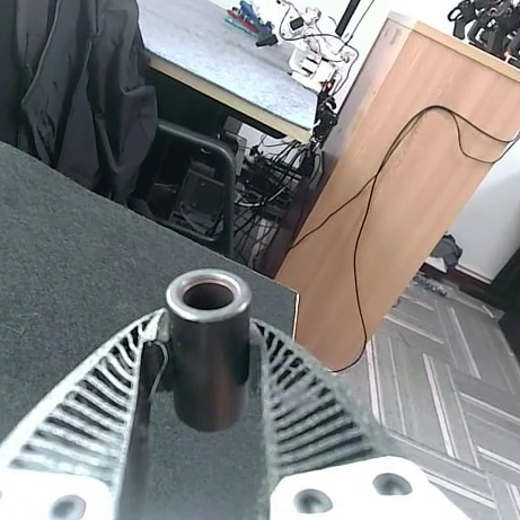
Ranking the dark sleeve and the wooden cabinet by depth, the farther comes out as the wooden cabinet.
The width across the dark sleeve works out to 2 centimetres.
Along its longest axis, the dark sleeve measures 4 centimetres.
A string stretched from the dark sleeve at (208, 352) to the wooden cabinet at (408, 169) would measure 135 centimetres.
